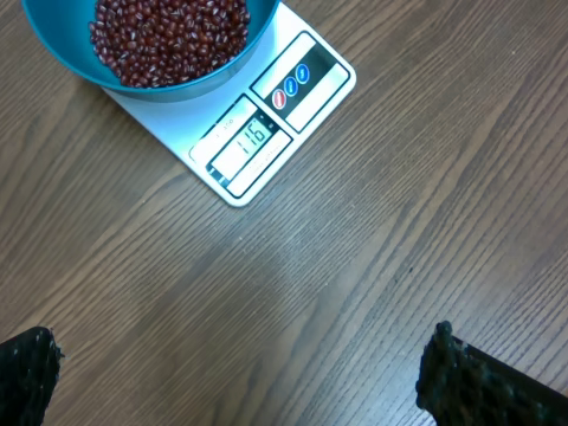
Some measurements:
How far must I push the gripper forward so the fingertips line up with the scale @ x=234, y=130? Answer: about 9 inches
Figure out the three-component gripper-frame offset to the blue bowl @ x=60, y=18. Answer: 5 inches left, 3 inches up, 9 inches forward
